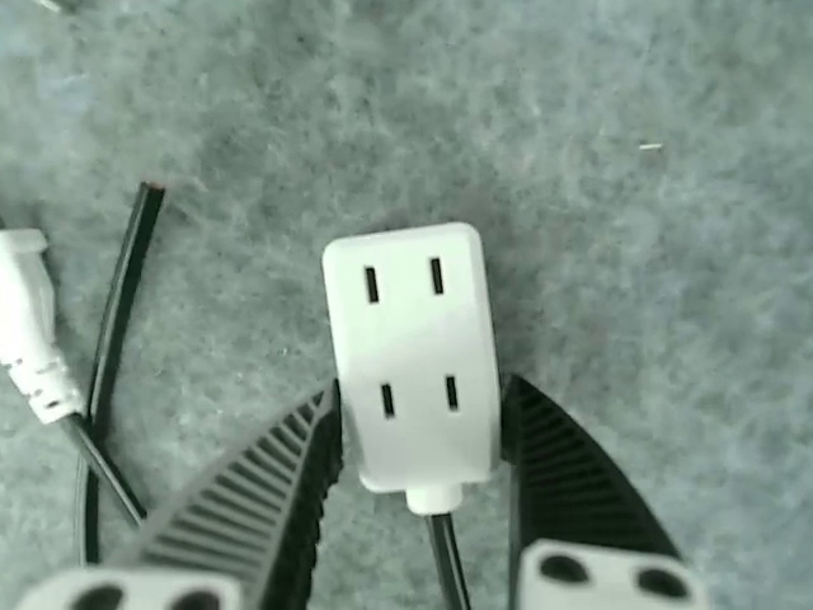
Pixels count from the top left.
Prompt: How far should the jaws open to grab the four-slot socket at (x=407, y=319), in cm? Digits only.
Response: 2.9

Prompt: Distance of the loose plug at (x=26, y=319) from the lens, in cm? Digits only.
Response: 12.6

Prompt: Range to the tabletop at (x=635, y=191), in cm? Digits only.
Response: 12.2

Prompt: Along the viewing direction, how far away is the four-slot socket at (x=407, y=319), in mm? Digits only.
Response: 104

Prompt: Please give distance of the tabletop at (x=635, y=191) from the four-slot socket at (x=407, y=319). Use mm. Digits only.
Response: 59

